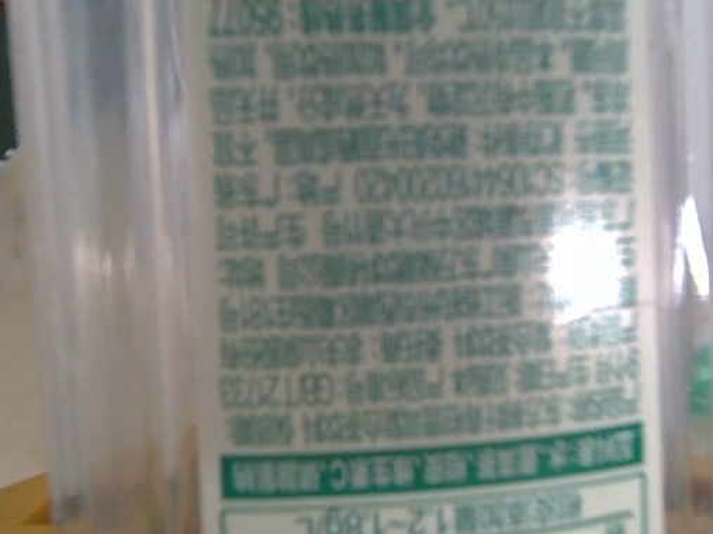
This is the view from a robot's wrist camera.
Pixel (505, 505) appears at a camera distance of 5 cm.
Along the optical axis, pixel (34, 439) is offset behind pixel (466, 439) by 35 cm.
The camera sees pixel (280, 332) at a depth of 6 cm.
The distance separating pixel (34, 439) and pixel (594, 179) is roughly 45 cm.
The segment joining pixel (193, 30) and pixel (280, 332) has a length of 3 cm.
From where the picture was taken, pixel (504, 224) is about 6 cm away.
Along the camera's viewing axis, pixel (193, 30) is 5 cm out.
